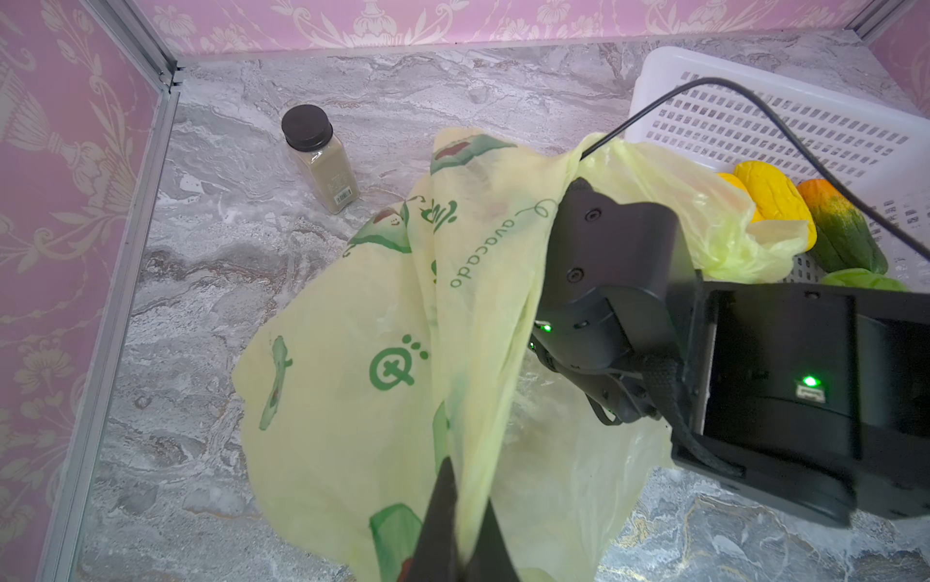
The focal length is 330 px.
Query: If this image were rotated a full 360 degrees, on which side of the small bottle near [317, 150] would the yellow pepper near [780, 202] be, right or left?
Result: Right.
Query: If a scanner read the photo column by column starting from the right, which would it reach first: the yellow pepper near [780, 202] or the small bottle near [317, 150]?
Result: The yellow pepper.
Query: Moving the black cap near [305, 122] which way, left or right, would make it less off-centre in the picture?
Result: Right.
